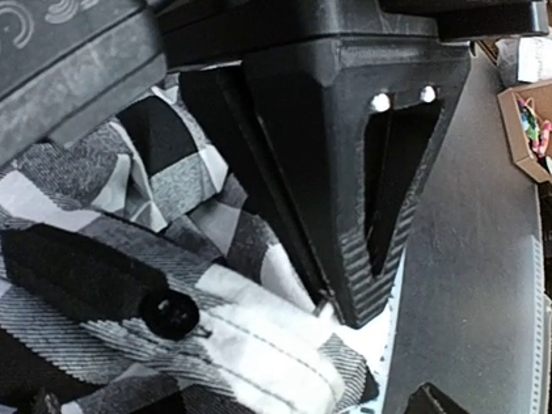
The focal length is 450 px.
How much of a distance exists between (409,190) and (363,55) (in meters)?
0.048

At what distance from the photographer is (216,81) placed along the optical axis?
0.300 ft

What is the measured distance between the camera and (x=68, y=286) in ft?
0.332

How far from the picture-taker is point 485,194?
21.45 inches

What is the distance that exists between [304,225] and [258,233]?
11.5 cm

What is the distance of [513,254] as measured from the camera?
0.559 meters

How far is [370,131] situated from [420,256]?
0.316 metres

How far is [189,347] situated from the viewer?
0.320ft

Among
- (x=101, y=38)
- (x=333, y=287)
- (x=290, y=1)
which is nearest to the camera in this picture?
(x=101, y=38)

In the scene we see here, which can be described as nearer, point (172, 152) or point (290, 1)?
point (290, 1)

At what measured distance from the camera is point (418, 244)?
0.415 metres

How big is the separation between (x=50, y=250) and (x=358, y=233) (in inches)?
3.09

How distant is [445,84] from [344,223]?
4.5 centimetres

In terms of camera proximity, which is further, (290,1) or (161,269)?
(161,269)

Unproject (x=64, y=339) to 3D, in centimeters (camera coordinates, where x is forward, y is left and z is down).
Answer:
(10.2, 5.3, 3.5)

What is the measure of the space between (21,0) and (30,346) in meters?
0.088

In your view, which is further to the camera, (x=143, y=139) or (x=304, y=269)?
(x=143, y=139)

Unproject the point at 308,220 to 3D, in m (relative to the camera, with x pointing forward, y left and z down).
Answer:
(0.100, -0.007, 0.003)

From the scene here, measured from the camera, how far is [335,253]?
0.335ft

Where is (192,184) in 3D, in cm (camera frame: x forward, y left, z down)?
(22.8, 4.3, -1.2)

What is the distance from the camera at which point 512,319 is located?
0.514 metres

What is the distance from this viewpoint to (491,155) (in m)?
0.595

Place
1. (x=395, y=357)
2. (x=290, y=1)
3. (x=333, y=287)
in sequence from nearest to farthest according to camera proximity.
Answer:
(x=290, y=1), (x=333, y=287), (x=395, y=357)
